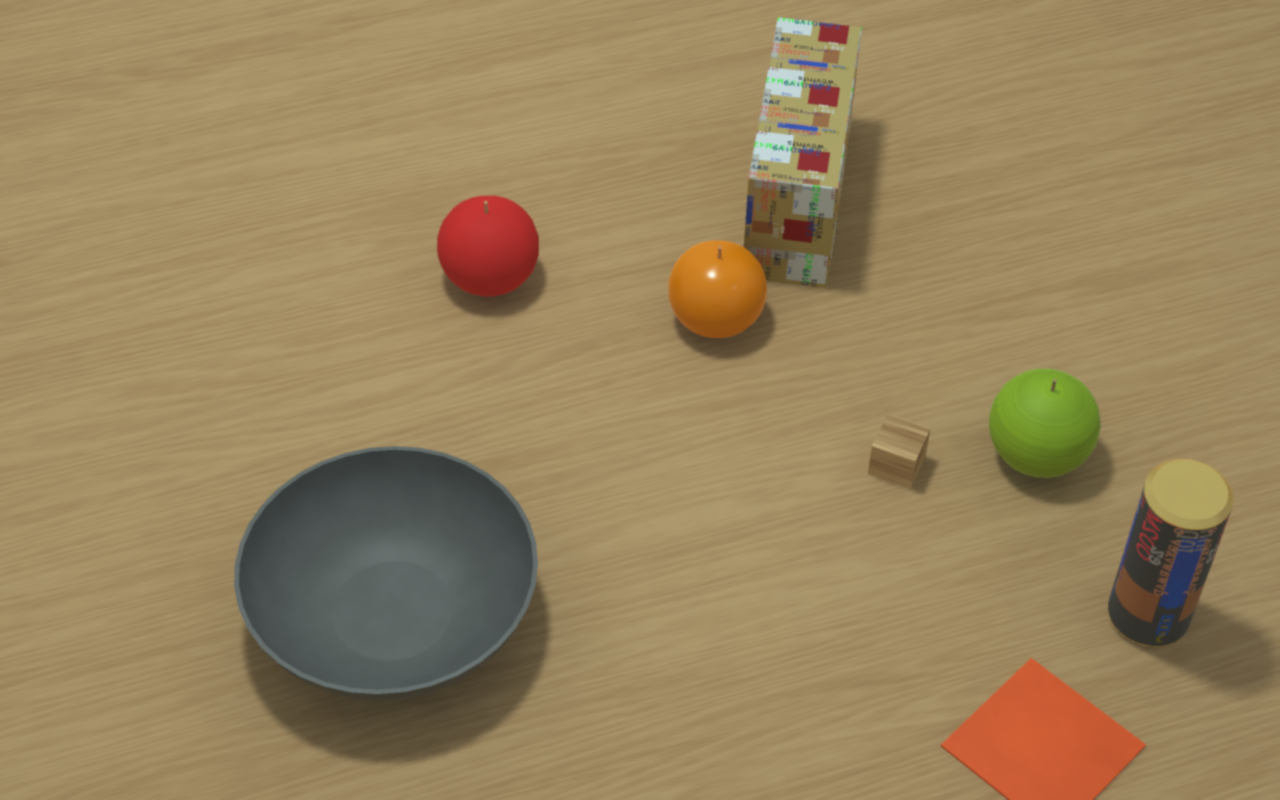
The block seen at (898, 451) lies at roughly 4.9 ft from the camera.
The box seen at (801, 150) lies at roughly 5.1 ft from the camera.
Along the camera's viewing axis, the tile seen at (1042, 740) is 4.5 ft out.
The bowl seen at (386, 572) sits 4.8 ft from the camera.
